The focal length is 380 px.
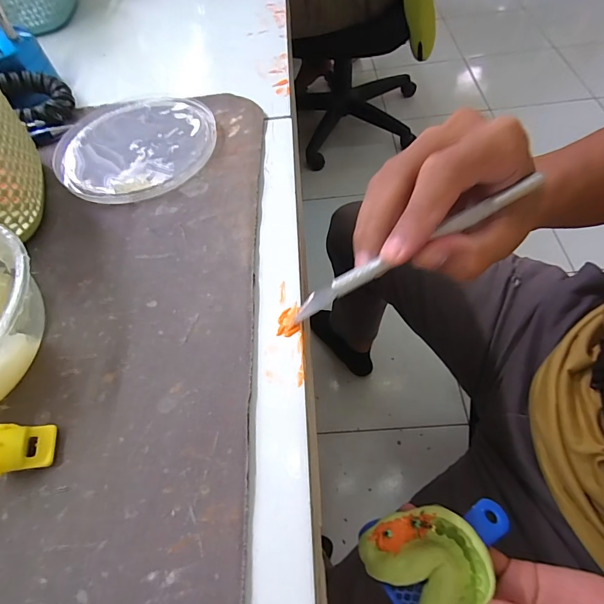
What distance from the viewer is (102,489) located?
0.466 feet

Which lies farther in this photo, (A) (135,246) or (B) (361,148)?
(B) (361,148)

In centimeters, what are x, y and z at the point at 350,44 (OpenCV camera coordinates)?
(13.8, -73.6, 107.4)

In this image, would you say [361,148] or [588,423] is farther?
[361,148]

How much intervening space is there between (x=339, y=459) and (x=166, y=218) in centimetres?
79.3

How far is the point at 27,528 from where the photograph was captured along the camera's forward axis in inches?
5.39

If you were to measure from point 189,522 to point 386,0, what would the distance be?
4.236ft

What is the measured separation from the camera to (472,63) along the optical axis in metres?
1.74

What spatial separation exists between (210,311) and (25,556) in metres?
0.11

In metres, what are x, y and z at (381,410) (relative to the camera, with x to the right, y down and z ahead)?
(0.195, 0.265, 0.919)

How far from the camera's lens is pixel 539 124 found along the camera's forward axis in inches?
58.80

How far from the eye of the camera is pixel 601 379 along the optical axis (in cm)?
34.3

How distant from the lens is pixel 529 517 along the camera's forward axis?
0.37 metres

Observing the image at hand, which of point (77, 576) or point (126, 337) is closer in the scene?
point (77, 576)

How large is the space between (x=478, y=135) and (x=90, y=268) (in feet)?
0.67

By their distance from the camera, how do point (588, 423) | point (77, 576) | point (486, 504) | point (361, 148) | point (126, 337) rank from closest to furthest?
point (77, 576) → point (126, 337) → point (486, 504) → point (588, 423) → point (361, 148)

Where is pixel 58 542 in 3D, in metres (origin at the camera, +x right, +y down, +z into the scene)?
(-0.087, 0.086, 0.134)

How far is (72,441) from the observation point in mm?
153

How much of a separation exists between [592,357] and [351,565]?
320 mm

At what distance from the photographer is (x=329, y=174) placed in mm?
1385

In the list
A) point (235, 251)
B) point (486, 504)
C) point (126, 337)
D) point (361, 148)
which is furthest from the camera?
point (361, 148)

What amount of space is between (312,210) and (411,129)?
1.612ft

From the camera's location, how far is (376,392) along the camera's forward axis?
935 millimetres
